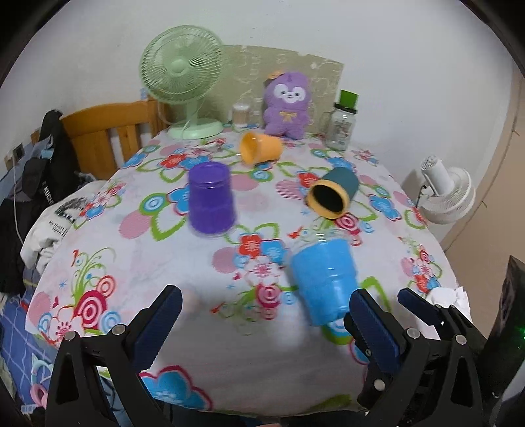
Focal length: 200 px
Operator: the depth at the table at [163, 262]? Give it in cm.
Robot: About 22.3 cm.
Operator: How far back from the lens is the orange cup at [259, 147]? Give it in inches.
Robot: About 14.5 in.
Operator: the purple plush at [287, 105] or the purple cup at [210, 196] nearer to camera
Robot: The purple cup.
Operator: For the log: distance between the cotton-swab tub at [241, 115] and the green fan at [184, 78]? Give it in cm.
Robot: About 24.9 cm.
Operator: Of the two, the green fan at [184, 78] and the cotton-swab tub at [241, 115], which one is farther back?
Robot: The cotton-swab tub.
